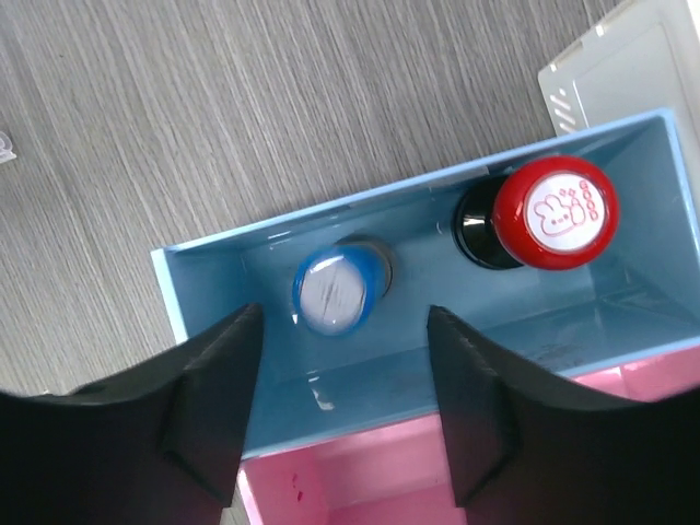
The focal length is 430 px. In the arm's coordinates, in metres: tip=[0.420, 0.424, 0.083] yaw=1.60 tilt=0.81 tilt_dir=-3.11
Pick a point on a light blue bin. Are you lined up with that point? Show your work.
Light blue bin: pixel (628, 306)
Going straight down, the gripper lands at: (343, 313)
Gap right in the picture ≈ 0.116 m
Gap up in the picture ≈ -0.001 m
Picture right, in the arm's axes = (cos(yaw), sin(yaw)) = (cos(1.60), sin(1.60)) = (-0.029, 1.000)
Picture up, in the arm's axes = (-sin(yaw), cos(yaw)) = (-1.000, -0.029)
Move = gap right * picture right + gap up * picture up = 0.116 * (-0.029, 1.000) + (-0.001) * (-1.000, -0.029) = (-0.002, 0.116) m
Target = tip + move = (0.420, 0.424) + (-0.002, 0.116) = (0.418, 0.540) m
Distance to move = sqrt((-0.002)^2 + 0.116^2) = 0.116 m
Lined up (within 0.02 m)? 0.116 >= 0.02, so no
